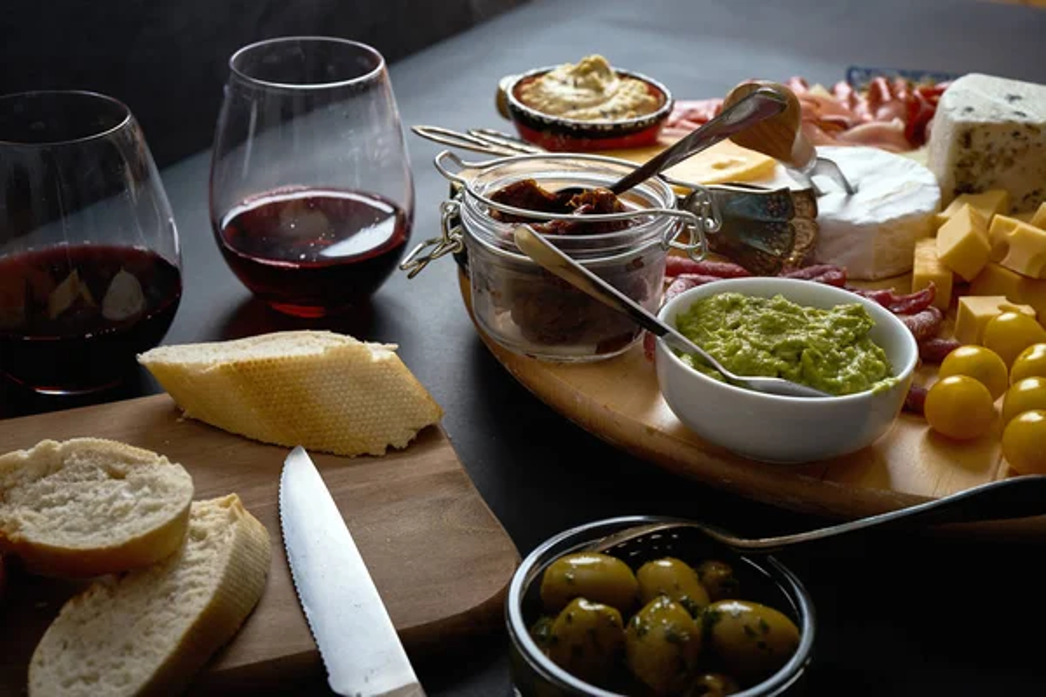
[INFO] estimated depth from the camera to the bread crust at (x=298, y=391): 71.0 cm
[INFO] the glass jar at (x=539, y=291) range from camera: 73.6 cm
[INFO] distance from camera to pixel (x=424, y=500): 68.5 cm
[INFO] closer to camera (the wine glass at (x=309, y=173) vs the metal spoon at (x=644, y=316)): the metal spoon
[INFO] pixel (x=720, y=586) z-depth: 61.1 cm
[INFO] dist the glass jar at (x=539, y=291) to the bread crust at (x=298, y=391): 10.2 cm
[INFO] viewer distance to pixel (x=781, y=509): 70.6 cm
